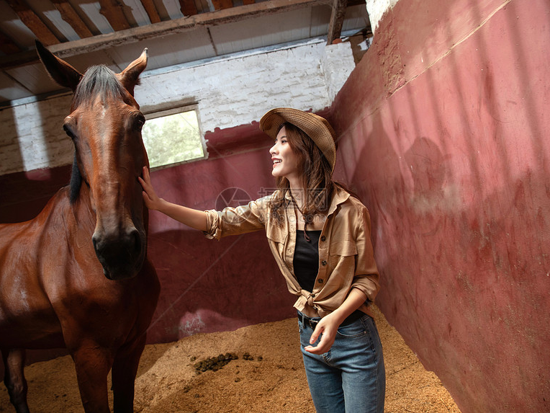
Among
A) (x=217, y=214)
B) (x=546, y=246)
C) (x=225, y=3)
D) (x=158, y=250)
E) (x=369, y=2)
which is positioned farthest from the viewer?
(x=158, y=250)

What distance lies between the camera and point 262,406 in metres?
2.28

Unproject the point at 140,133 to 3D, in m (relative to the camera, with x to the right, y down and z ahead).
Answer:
(-0.73, -0.39, 1.56)

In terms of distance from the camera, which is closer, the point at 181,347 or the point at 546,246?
the point at 546,246

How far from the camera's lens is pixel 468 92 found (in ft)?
4.31

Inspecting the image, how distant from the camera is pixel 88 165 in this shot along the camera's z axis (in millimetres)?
1346

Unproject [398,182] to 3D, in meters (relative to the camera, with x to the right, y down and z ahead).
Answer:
(0.92, -0.18, 2.19)

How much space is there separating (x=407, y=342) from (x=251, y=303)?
179 cm

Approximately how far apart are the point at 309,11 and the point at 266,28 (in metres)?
0.52

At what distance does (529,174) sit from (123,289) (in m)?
1.89

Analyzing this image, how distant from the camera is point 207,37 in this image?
3479 mm

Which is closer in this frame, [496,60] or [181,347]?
[496,60]

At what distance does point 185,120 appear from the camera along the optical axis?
382 cm

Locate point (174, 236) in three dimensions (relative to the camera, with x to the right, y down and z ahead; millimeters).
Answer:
(-1228, 361, 3559)

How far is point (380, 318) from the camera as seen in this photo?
307 cm

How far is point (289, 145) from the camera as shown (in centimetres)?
139

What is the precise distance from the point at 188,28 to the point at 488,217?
10.6 feet

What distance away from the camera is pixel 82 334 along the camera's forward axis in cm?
153

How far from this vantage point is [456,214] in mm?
1557

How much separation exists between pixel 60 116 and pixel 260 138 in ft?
8.69

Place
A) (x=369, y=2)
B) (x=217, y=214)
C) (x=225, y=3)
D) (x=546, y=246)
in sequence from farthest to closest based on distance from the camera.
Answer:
(x=225, y=3) → (x=369, y=2) → (x=217, y=214) → (x=546, y=246)

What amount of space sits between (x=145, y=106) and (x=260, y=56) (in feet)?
5.38

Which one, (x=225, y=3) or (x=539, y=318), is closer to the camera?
(x=539, y=318)
